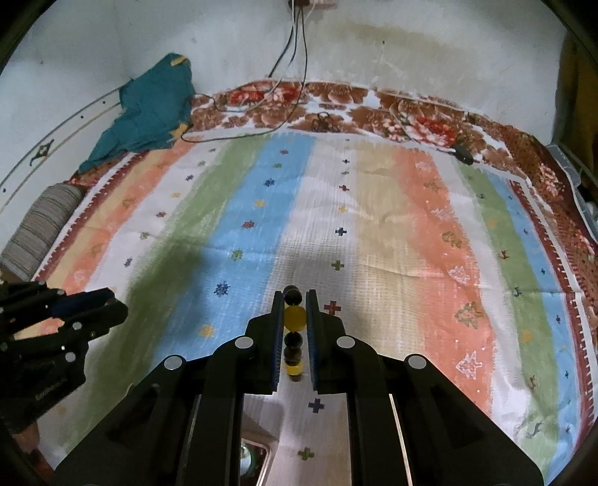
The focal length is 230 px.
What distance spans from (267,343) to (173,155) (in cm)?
63.5

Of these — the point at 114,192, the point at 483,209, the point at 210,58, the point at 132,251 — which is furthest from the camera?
the point at 210,58

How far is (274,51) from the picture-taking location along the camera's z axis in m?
0.639

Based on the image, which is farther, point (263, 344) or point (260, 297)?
point (260, 297)

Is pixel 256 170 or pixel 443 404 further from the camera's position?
pixel 256 170

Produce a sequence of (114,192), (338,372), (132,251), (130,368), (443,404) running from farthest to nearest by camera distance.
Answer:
(114,192), (132,251), (130,368), (338,372), (443,404)

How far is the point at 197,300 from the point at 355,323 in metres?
0.201

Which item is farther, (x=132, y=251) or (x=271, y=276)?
(x=132, y=251)

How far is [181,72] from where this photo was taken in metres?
0.687

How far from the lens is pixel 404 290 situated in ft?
0.876

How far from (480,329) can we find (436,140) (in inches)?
22.41

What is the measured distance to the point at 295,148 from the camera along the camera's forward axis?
1.672ft

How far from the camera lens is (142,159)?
0.558 meters

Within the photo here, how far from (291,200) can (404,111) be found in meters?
0.555

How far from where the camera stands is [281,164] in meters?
0.467

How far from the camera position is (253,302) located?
10.61 inches

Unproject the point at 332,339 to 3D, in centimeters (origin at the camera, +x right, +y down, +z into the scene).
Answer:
(1.3, 3.6, 8.2)

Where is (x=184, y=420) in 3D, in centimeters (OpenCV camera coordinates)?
(-3.3, 5.1, 4.6)

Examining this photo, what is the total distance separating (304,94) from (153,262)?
740 mm

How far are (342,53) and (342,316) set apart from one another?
2.786 feet

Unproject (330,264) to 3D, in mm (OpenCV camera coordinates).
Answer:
(42, 26, 299)

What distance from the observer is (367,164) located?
463mm

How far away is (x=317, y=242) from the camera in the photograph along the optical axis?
32.5cm
